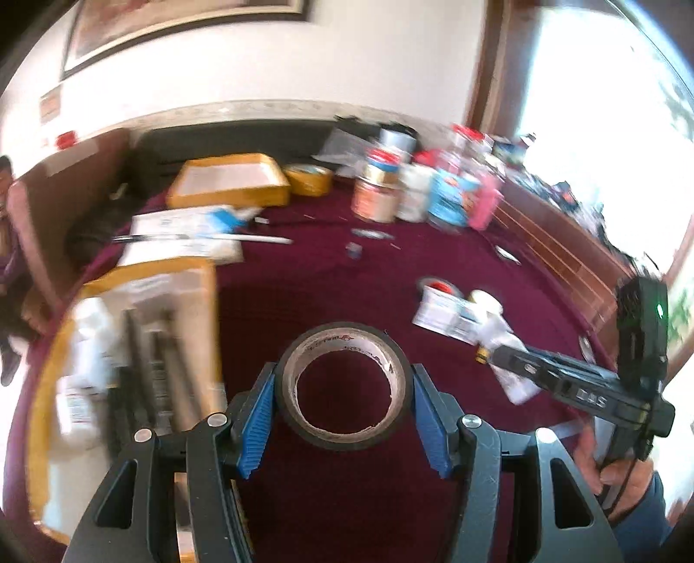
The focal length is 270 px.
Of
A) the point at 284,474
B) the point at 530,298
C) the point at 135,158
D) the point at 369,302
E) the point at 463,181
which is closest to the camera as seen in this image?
the point at 284,474

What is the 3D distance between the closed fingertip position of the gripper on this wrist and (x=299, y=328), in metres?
0.15

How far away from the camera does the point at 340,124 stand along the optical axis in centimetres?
133.3

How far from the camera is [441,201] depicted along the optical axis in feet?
1.61

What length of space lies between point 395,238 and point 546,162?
3.737ft

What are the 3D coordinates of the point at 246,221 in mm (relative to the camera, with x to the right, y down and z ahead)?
(-165, -131, 422)

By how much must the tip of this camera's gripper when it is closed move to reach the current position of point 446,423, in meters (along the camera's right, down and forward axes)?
(0.033, 0.005, -0.058)

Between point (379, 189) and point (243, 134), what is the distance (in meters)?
1.23

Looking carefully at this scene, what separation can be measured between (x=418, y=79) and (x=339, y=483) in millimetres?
2022

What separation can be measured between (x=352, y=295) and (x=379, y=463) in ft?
0.65

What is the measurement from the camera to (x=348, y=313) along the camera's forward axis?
298 millimetres

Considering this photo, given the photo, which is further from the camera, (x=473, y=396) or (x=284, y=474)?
(x=473, y=396)

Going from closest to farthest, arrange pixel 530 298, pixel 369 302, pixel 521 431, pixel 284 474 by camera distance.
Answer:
pixel 284 474 → pixel 521 431 → pixel 369 302 → pixel 530 298

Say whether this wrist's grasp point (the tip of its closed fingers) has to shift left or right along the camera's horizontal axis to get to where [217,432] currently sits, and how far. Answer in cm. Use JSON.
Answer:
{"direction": "left", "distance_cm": 3.7}

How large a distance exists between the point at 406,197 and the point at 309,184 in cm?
21.2

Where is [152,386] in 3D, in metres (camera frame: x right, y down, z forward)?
(-0.160, 0.074, 0.173)

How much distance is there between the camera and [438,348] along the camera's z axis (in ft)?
0.91

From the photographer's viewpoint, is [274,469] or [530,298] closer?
[274,469]

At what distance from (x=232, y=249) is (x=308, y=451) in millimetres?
285

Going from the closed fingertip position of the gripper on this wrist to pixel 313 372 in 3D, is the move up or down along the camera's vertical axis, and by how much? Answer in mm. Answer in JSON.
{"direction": "down", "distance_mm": 32}

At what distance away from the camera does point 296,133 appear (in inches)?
50.43

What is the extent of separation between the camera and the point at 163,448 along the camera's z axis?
0.06 metres

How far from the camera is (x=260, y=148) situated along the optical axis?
1.26m

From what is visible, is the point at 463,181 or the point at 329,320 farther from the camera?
the point at 463,181

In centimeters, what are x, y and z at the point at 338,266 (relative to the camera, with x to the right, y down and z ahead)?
(-0.7, -4.3, 36.4)

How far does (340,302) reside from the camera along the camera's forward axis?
30.9 cm

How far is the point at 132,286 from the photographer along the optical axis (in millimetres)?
244
